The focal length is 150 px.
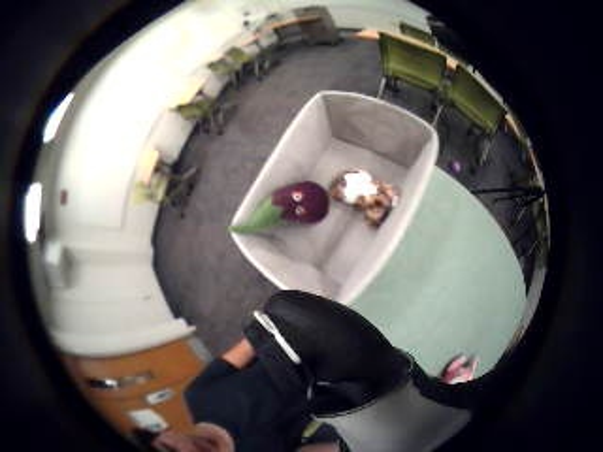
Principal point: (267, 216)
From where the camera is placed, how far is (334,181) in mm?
327

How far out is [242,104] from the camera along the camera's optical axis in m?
1.83

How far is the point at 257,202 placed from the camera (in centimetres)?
30.0

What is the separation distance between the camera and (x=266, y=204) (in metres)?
0.29

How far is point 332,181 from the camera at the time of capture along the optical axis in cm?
33.7

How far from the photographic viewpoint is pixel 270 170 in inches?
10.98

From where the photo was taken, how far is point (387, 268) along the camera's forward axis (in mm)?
258

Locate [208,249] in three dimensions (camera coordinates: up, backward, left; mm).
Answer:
(-420, -1727, 749)

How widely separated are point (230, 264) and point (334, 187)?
1.45 meters

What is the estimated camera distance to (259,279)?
4.331 ft

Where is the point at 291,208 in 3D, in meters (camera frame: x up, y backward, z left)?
(0.016, -0.291, -0.046)

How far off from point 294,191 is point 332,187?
111 mm

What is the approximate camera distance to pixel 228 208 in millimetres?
1623

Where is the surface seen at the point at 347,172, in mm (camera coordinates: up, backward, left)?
(105, -314, -190)
